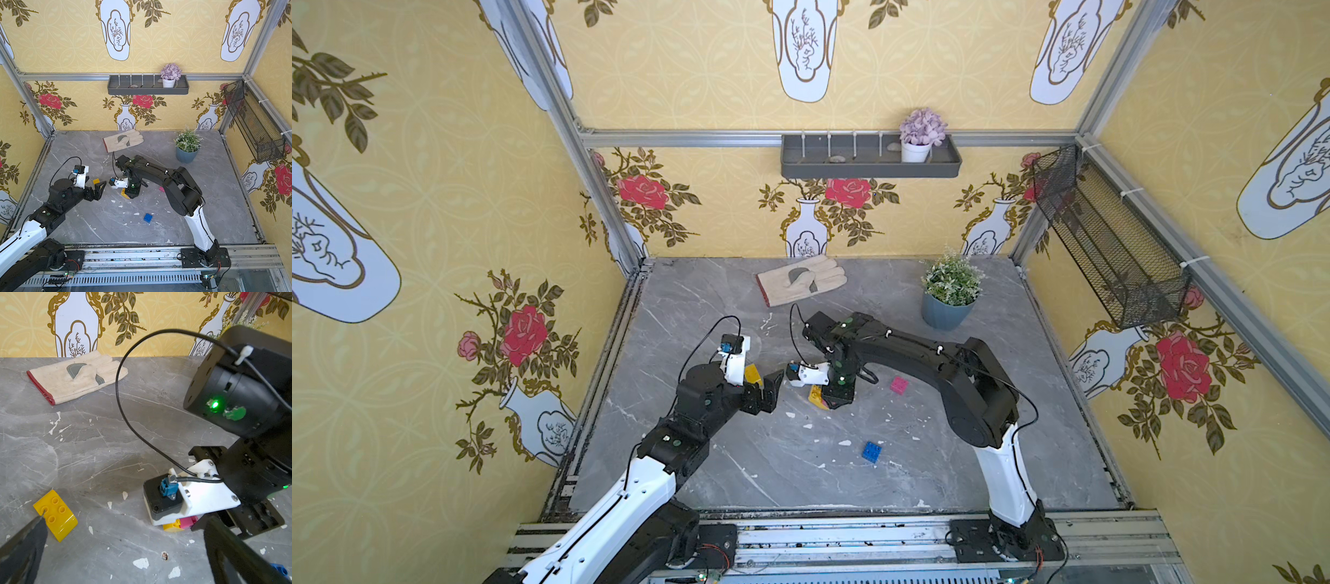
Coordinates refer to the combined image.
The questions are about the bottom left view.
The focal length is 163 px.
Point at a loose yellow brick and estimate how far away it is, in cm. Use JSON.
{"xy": [55, 515], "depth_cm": 22.3}
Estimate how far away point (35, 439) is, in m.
0.308
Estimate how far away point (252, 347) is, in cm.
10.4
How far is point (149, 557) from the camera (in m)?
0.232
